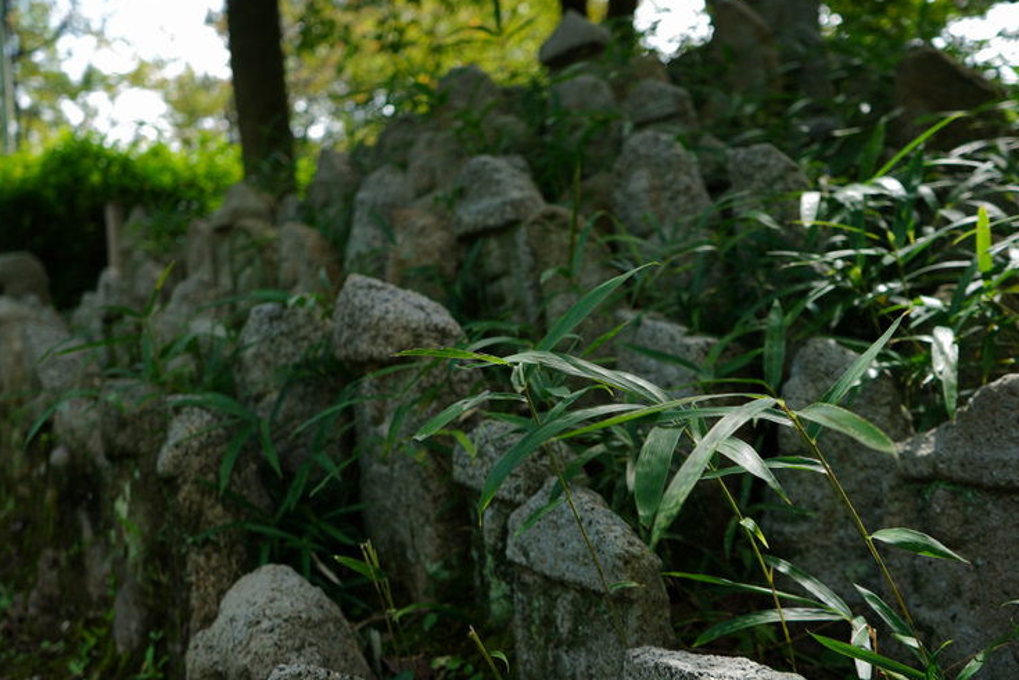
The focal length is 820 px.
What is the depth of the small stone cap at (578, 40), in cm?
330.9
